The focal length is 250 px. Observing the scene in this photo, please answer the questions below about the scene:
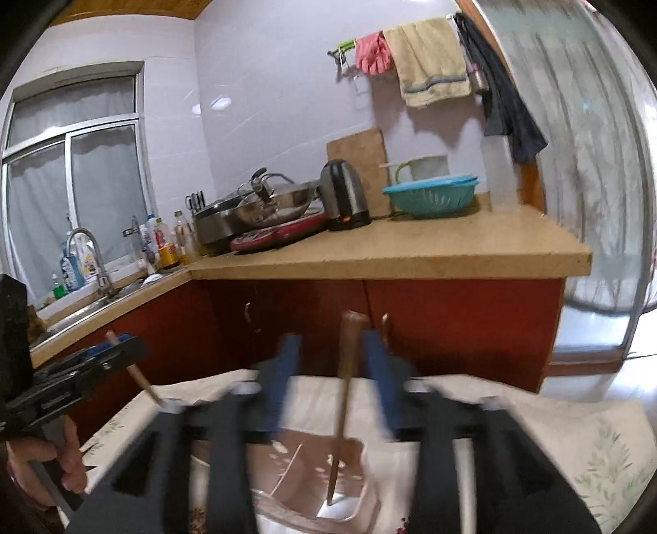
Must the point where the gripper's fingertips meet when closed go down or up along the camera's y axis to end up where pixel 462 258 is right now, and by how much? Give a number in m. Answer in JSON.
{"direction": "up", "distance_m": 0.063}

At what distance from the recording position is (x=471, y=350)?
0.399 m

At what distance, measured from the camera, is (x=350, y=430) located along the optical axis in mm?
319

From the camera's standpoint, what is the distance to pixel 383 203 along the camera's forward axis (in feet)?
2.875

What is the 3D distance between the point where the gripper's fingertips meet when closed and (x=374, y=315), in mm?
371

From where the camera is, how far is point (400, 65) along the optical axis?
0.618 m

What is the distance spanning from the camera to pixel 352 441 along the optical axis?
0.150 metres

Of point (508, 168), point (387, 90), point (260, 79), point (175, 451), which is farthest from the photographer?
point (260, 79)

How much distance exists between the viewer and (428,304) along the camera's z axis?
1.363ft

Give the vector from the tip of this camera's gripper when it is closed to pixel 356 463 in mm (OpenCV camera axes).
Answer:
(18, 101, 17)

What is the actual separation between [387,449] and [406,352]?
9.43 inches

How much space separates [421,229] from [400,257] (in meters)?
0.203

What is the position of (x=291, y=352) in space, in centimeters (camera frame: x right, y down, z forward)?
(-1.7, 3.2, 10.4)

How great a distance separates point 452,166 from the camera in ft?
2.502

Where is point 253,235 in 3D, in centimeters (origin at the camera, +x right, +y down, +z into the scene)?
(-25.2, -13.4, 79.2)

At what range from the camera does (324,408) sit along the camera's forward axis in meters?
0.382

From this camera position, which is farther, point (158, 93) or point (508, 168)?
point (158, 93)

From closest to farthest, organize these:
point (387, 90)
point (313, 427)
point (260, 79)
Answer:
point (313, 427)
point (387, 90)
point (260, 79)

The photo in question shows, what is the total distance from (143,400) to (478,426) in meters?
0.663

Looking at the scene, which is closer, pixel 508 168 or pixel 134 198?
pixel 508 168

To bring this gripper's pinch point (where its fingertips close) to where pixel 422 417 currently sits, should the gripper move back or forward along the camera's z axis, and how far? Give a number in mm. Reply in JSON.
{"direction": "back", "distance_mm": 64}

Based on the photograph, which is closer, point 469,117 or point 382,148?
point 469,117

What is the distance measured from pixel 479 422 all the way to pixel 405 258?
34.7 centimetres

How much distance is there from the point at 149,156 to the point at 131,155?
22.7 centimetres

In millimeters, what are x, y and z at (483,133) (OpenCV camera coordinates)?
(528, -498, 649)

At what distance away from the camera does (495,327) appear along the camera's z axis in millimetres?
360

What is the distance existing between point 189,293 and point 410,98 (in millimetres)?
1081
